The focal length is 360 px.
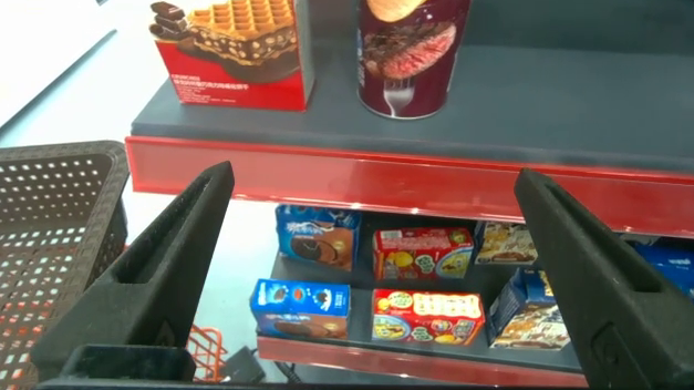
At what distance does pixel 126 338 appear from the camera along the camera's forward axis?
6.7 centimetres

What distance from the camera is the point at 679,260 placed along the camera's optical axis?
458 millimetres

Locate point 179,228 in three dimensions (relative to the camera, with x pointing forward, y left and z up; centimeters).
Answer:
(9.5, 4.4, -0.9)

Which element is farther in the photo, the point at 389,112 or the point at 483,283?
the point at 483,283

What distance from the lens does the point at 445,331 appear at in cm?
48.1

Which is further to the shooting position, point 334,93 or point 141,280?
point 334,93

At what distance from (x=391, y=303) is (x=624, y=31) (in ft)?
1.216

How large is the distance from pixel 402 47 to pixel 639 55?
0.216 meters

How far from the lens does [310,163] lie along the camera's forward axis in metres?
0.233

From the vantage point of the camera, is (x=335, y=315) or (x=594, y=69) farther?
(x=335, y=315)

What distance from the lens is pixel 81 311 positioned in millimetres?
71

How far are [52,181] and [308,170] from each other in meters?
0.251

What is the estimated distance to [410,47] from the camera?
8.01 inches

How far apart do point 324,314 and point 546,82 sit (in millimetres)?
357

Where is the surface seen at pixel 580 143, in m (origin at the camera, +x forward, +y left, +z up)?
(0.222, -0.144, 0.032)

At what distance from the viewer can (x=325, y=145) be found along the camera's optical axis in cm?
23.4

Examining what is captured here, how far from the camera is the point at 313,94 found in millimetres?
260
